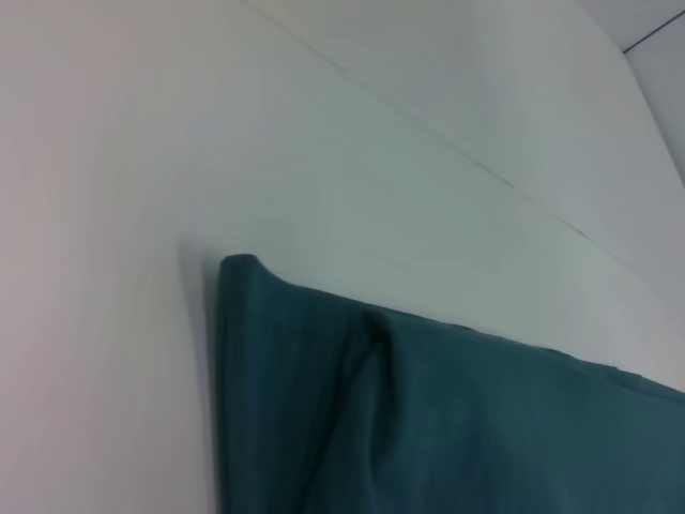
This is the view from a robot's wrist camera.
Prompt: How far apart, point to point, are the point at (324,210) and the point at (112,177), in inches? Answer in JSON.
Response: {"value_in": 4.3}

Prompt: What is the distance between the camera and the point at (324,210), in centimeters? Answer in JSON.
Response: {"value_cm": 31.5}

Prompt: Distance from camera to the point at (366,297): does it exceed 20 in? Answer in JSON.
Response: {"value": false}

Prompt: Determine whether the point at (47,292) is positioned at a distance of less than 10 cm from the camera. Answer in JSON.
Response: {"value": false}

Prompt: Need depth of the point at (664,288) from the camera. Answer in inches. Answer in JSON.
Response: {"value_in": 26.4}

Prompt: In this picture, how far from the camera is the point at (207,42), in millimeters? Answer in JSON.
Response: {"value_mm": 311}

